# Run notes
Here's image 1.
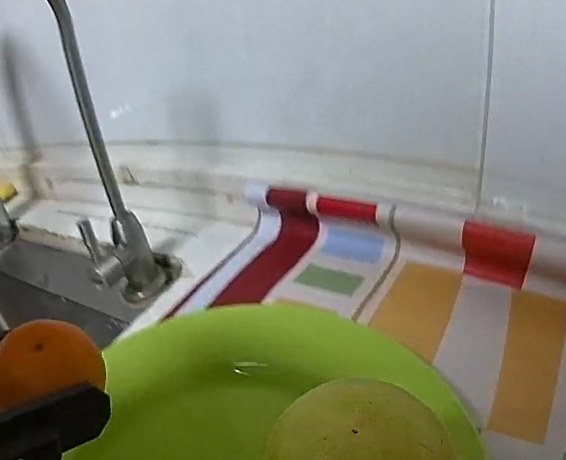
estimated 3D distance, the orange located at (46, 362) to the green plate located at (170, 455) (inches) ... 3.5
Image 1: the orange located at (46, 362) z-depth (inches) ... 5.2
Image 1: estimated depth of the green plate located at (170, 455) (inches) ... 7.6
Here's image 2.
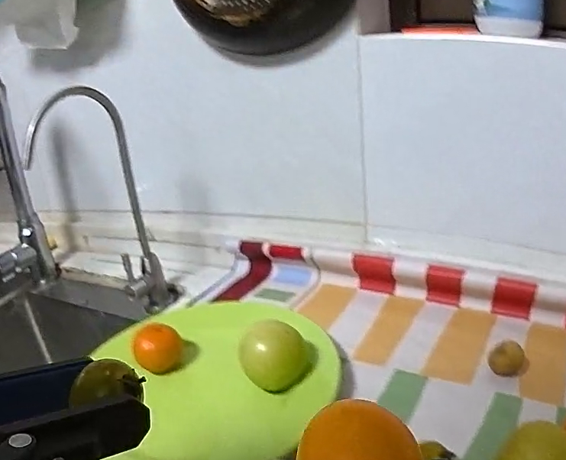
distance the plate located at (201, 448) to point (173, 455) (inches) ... 0.8
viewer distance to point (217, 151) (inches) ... 20.9
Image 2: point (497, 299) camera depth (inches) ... 15.3
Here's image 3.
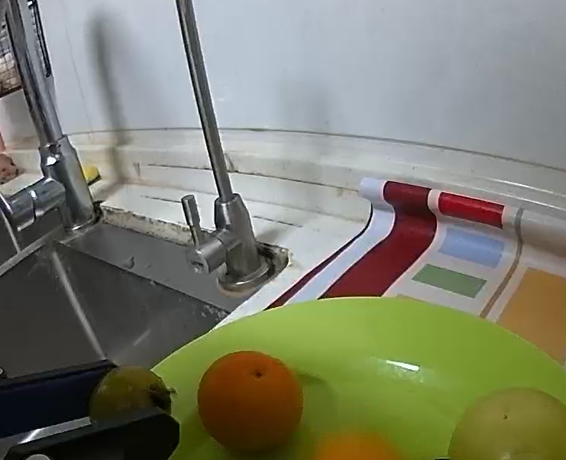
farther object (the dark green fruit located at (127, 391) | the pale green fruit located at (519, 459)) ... dark green fruit
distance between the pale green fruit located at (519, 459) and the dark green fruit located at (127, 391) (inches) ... 4.8
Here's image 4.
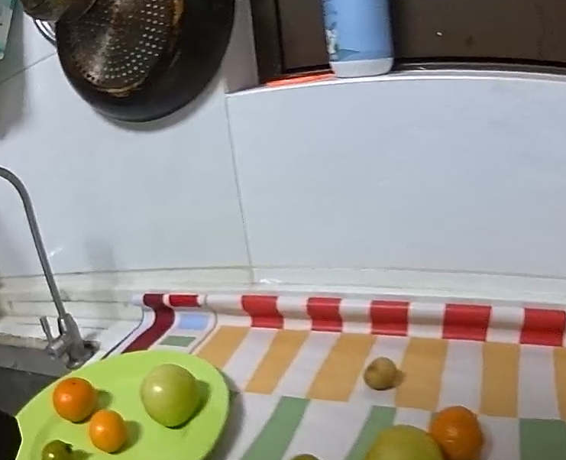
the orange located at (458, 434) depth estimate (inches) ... 10.2
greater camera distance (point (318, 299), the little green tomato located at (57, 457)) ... point (318, 299)
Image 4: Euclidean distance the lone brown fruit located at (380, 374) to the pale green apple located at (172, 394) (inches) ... 6.6
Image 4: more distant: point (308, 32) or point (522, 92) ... point (308, 32)
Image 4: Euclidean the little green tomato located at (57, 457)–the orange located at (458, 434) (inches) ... 11.7
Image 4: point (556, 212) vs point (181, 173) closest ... point (556, 212)
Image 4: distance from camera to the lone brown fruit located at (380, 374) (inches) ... 14.1
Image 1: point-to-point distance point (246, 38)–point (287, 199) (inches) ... 4.6
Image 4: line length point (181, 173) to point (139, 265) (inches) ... 5.5
